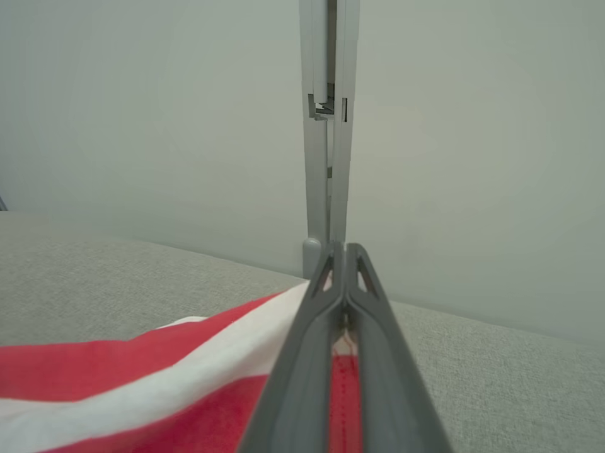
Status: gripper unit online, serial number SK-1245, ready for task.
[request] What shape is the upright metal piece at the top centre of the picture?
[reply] It is long, straight and narrow.
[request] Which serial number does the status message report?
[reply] The serial number is SK-1245.
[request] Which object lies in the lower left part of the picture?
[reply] It is a piece of red and white striped cloth.
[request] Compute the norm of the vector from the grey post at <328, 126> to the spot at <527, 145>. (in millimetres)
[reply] Approx. 292 mm.
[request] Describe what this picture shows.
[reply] A grey gripper reaches towards a red and white striped cloth on a speckled grey surface, with a pale wall and an upright metal post behind.
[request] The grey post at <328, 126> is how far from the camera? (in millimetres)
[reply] Approx. 502 mm.
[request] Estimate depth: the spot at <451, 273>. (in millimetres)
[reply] Approx. 535 mm.
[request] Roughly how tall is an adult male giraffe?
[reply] About 5.5 metres
